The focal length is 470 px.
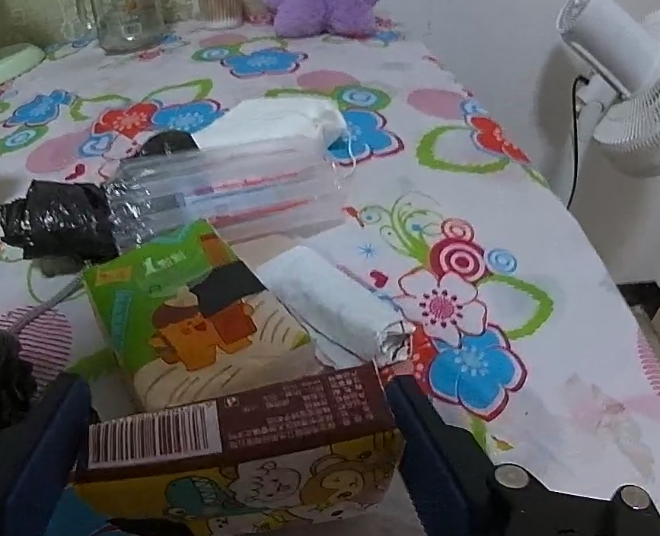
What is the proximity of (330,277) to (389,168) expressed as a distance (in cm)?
11.6

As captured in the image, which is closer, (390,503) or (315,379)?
(315,379)

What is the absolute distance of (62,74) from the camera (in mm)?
437

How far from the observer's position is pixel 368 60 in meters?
0.425

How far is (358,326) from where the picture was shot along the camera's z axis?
0.156 m

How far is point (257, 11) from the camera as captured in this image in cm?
59.1

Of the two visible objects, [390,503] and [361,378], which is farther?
[390,503]

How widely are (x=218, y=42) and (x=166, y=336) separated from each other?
17.88 inches

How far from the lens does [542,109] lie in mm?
742

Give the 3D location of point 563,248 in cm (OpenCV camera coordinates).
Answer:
(12.3, -0.9, 22.3)

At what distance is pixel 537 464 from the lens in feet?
0.459

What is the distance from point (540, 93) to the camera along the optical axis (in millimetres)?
723

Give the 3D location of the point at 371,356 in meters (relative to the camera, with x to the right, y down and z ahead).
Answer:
(0.014, 0.029, 0.155)

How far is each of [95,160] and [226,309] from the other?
203 millimetres

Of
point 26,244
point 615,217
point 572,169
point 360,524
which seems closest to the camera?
point 360,524

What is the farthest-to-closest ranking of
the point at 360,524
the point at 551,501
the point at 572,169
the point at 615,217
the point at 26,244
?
1. the point at 615,217
2. the point at 572,169
3. the point at 26,244
4. the point at 360,524
5. the point at 551,501

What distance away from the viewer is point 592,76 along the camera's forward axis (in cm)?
55.2

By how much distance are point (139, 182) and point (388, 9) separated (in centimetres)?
57.6

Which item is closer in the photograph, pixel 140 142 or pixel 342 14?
pixel 140 142

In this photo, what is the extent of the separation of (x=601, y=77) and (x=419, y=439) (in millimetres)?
660

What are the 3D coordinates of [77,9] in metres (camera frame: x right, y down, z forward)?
(-0.353, -0.387, 0.540)

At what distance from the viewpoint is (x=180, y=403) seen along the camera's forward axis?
0.120 metres

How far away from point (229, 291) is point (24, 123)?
1.093 ft
